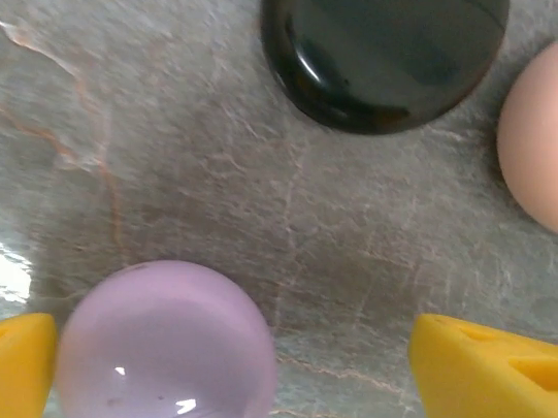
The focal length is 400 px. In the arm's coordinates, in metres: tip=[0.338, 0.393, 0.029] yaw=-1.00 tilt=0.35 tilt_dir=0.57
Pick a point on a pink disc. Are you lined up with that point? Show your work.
Pink disc: pixel (532, 153)
Going straight down, the gripper lands at: (233, 332)
Offset right in the picture ≈ 0.063 m
Offset up in the picture ≈ 0.041 m
Picture right, in the arm's axes = (cos(yaw), sin(yaw)) = (cos(-1.00), sin(-1.00)) = (0.540, -0.841)
Picture up, in the arm's axes = (-sin(yaw), cos(yaw)) = (0.841, 0.540)
Move = offset right × picture right + offset up × picture up = 0.063 × (0.540, -0.841) + 0.041 × (0.841, 0.540) = (0.069, -0.031) m
New position = tip + move = (0.338, 0.393) + (0.069, -0.031) = (0.407, 0.362) m
Distance to move = √(0.069² + (-0.031)²) = 0.076 m
Lined up (within 0.02 m)? 0.076 ≥ 0.02, so no
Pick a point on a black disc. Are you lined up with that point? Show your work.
Black disc: pixel (383, 29)
Going straight down, the gripper lands at: (233, 332)
Offset right in the picture ≈ 0.027 m
Offset up in the picture ≈ 0.065 m
Picture right, in the arm's axes = (cos(yaw), sin(yaw)) = (cos(-1.00), sin(-1.00)) = (0.540, -0.841)
Picture up, in the arm's axes = (-sin(yaw), cos(yaw)) = (0.841, 0.540)
Move = offset right × picture right + offset up × picture up = 0.027 × (0.540, -0.841) + 0.065 × (0.841, 0.540) = (0.069, 0.012) m
New position = tip + move = (0.338, 0.393) + (0.069, 0.012) = (0.407, 0.405) m
Distance to move = √(0.069² + 0.012²) = 0.070 m
Lined up (within 0.02 m)? 0.070 ≥ 0.02, so no
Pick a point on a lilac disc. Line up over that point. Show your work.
Lilac disc: pixel (167, 350)
Going straight down, the gripper lands at: (233, 332)
Offset right in the picture ≈ -0.014 m
Offset up in the picture ≈ 0.001 m
Picture right, in the arm's axes = (cos(yaw), sin(yaw)) = (cos(-1.00), sin(-1.00)) = (0.540, -0.841)
Picture up, in the arm's axes = (-sin(yaw), cos(yaw)) = (0.841, 0.540)
Move = offset right × picture right + offset up × picture up = -0.014 × (0.540, -0.841) + 0.001 × (0.841, 0.540) = (-0.007, 0.012) m
New position = tip + move = (0.338, 0.393) + (-0.007, 0.012) = (0.331, 0.405) m
Distance to move = √((-0.007)² + 0.012²) = 0.014 m
Lined up before moving (within 0.02 m)? 0.014 < 0.02, so yes
